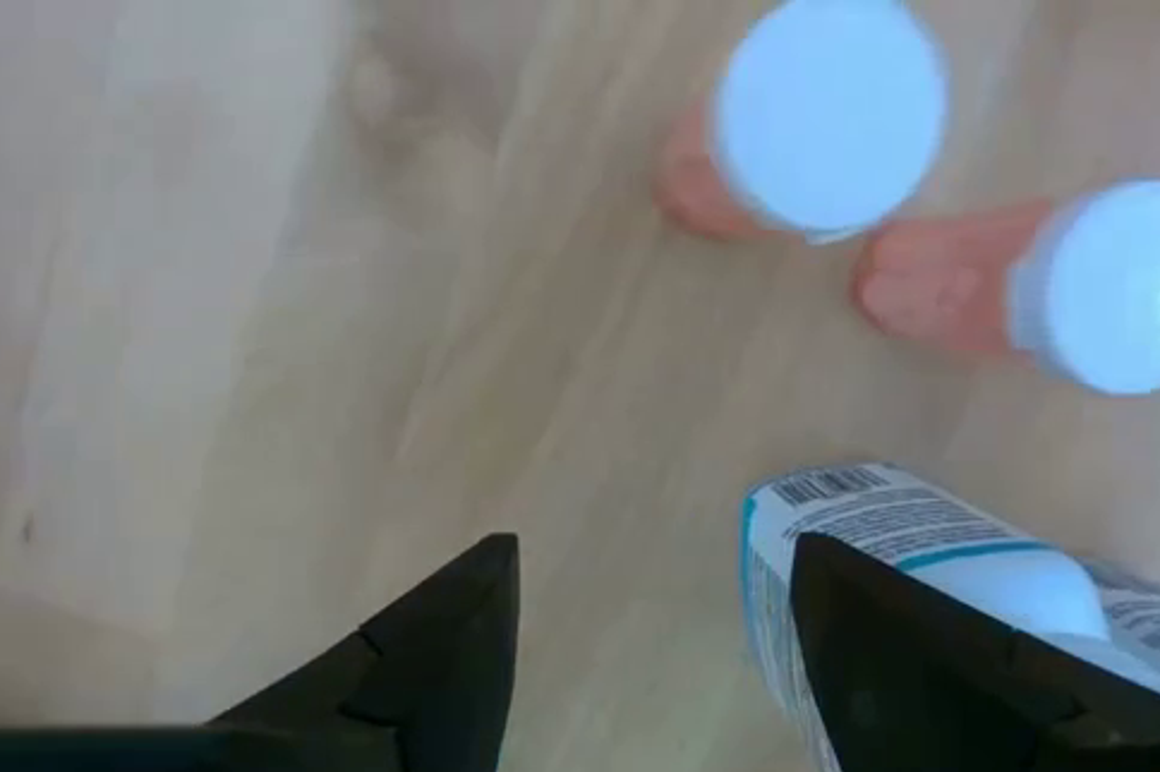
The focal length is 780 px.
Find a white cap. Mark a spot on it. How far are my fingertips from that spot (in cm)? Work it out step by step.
Where the fingertips would meet: at (653, 574), depth ≈ 11.0 cm
White cap: at (832, 87), depth ≈ 9.0 cm
Ahead = object depth - fingertip depth = 9.0 - 11.0 = -2.0 cm
Right of the fingertips ≈ 1.9 cm
Down from the fingertips ≈ -6.0 cm
Straight-line distance = √(ahead² + right² + down²) = √((-2.0)² + 1.9² + (-6.0)²) = 6.6 cm
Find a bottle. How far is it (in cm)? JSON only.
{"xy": [1094, 284], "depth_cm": 9.6}
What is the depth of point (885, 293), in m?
0.146
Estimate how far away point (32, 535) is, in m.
0.200
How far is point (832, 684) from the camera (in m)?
0.087
